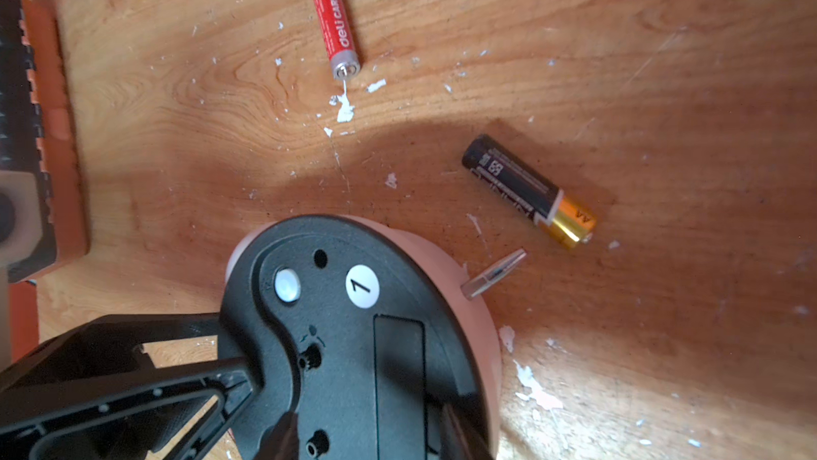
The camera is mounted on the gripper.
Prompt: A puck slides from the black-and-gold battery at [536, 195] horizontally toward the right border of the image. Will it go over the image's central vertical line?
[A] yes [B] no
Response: B

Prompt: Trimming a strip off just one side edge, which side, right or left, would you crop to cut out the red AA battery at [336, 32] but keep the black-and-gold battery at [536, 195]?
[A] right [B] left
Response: B

